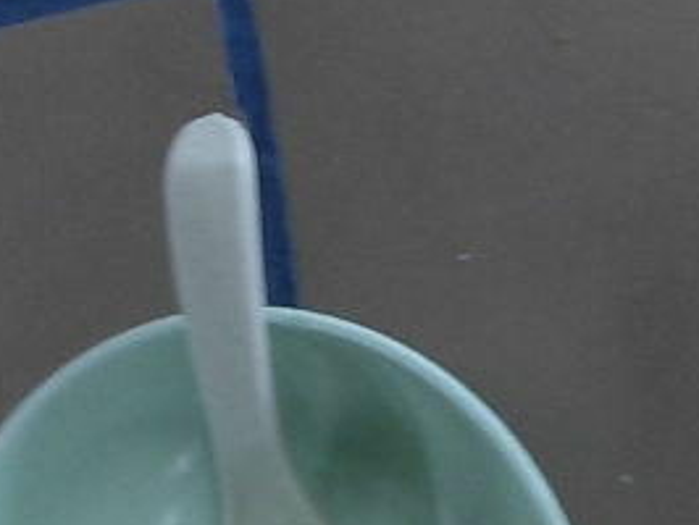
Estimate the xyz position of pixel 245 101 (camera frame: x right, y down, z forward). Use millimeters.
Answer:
(-26, -41, 312)

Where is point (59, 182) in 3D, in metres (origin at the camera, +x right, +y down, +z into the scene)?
(-0.075, -0.021, 0.326)

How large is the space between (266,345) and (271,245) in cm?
5.1

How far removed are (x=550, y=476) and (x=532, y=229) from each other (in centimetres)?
5.8

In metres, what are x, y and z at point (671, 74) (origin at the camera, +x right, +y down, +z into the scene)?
(0.077, -0.045, 0.282)

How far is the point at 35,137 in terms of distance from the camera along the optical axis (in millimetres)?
329

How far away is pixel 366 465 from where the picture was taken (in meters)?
0.29

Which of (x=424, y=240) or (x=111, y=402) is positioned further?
(x=424, y=240)

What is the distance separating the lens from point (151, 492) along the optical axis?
29.2 cm

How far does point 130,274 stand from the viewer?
31.9 centimetres

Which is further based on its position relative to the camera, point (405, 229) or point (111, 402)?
point (405, 229)

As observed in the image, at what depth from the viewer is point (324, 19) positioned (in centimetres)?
30.8

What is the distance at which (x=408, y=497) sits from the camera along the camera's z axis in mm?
285

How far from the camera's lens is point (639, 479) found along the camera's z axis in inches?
11.07

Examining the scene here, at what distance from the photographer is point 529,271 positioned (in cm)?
29.0

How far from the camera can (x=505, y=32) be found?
0.966ft

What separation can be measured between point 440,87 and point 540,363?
7.2 cm

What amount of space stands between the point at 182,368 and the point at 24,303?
7.9 centimetres

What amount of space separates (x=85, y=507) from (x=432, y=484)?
0.08m
